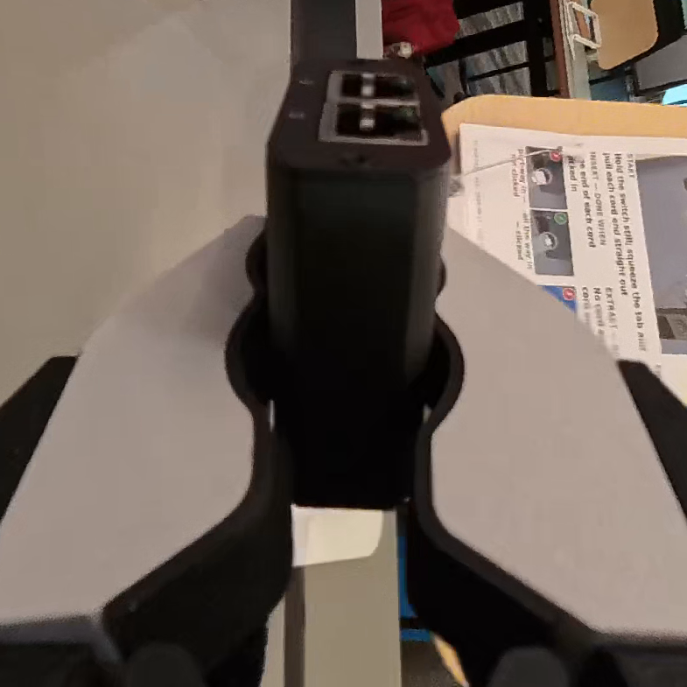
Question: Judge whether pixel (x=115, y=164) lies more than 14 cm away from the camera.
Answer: Yes.

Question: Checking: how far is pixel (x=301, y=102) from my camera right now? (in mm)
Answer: 88 mm.

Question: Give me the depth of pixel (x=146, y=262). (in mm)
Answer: 357 mm.

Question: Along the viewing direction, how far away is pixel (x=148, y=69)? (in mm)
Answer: 369 mm.

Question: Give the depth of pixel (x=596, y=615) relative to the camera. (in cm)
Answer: 6.5 cm.

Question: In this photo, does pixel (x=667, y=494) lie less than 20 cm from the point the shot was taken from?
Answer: Yes.

